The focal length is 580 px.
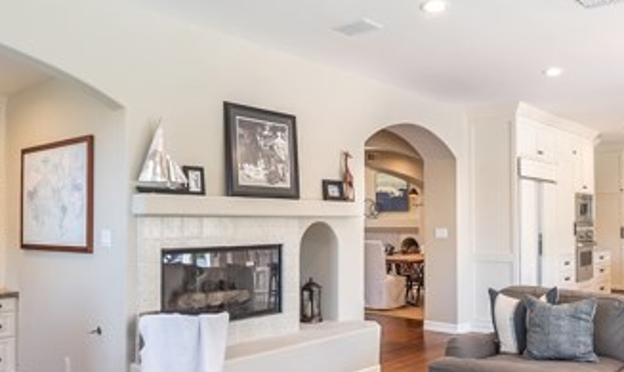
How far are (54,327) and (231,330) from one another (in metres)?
1.37

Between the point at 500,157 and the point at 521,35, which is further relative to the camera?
the point at 500,157

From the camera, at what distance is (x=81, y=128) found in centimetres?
433

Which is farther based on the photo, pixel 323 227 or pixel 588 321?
pixel 323 227

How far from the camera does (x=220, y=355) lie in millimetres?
3505

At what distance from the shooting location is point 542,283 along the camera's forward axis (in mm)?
6703

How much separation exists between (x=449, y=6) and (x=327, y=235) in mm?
2331

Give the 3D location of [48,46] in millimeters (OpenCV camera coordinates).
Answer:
(-1448, -755, 3526)

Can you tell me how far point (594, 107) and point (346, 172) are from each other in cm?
345

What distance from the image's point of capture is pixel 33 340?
476 cm

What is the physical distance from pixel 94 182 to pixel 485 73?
3.41m

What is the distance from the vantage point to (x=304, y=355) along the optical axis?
164 inches

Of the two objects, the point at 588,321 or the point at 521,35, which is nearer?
the point at 588,321

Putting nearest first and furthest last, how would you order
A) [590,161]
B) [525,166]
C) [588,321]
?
1. [588,321]
2. [525,166]
3. [590,161]

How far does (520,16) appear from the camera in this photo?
3832 millimetres

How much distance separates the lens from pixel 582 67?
4.97 m

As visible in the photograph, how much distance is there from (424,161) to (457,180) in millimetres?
554

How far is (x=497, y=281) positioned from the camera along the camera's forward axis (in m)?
6.55

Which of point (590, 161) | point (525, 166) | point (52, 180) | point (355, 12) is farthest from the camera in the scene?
point (590, 161)

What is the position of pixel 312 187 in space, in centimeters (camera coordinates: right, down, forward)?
(2, 3, 487)

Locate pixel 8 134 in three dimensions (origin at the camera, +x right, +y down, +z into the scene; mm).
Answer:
(-2610, -414, 5445)

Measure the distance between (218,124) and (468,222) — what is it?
367 centimetres

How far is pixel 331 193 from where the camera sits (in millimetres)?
4989
